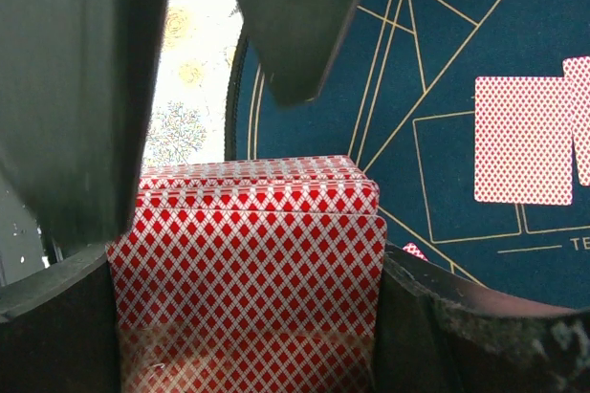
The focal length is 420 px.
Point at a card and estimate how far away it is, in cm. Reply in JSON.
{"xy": [521, 102], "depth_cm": 28.6}
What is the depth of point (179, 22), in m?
0.330
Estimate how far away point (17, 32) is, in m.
0.041
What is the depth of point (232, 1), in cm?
32.4
